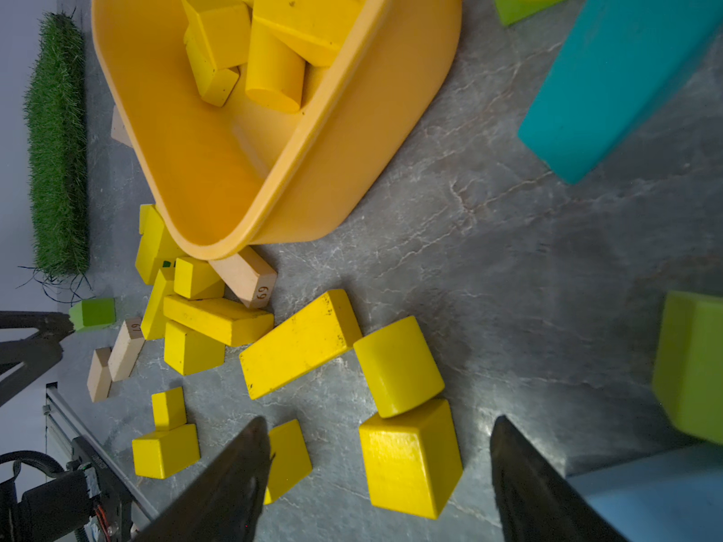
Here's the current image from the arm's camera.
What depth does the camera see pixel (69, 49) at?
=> It's roughly 17.0 in from the lens.
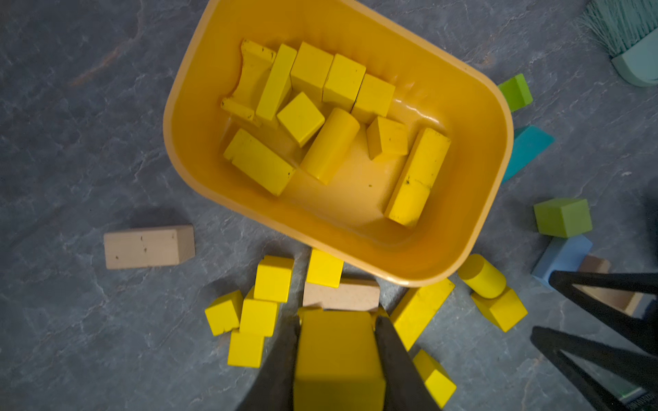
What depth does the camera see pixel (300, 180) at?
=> It's roughly 9.1 in from the lens.
